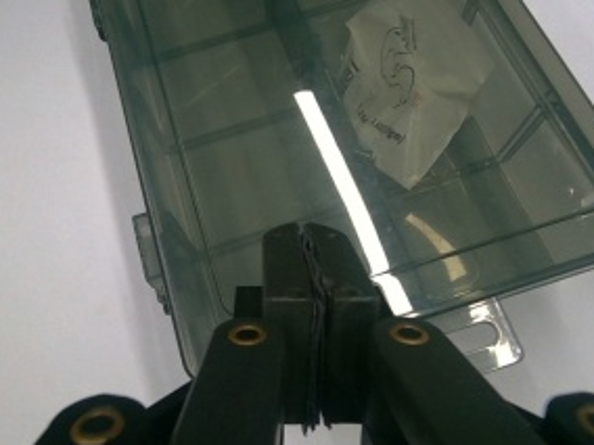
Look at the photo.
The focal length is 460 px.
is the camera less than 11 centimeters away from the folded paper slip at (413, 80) No.
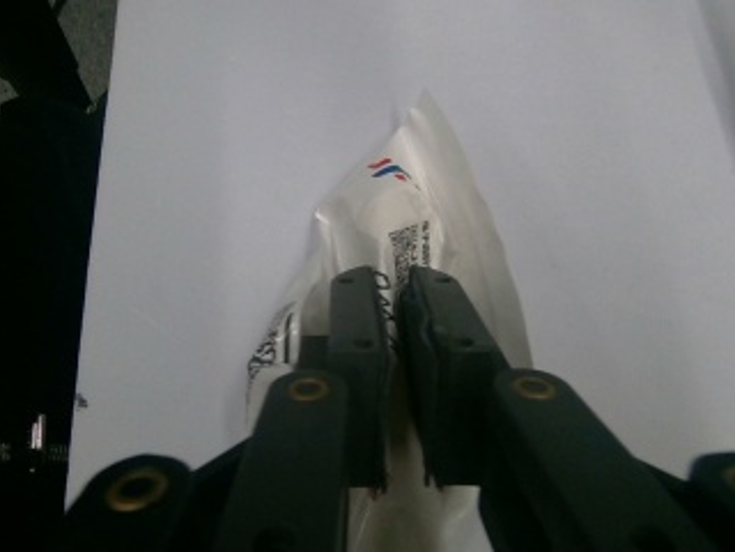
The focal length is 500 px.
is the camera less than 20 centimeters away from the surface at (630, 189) Yes.
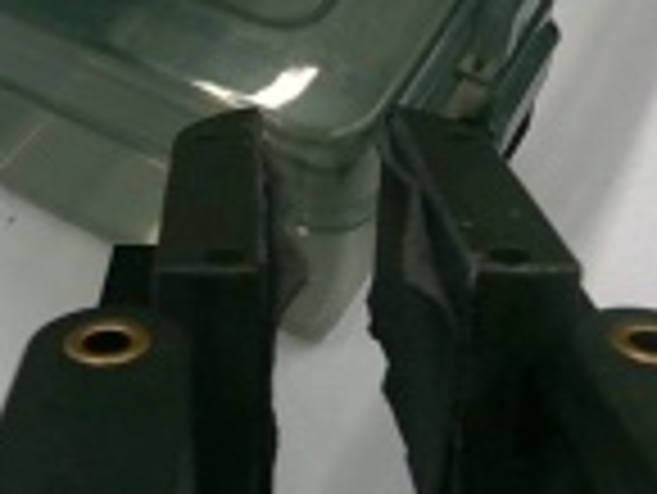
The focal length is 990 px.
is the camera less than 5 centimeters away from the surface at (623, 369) No.
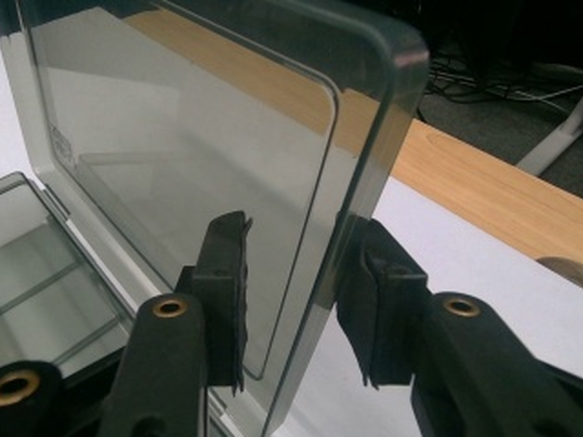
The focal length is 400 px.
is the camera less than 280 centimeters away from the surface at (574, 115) Yes.
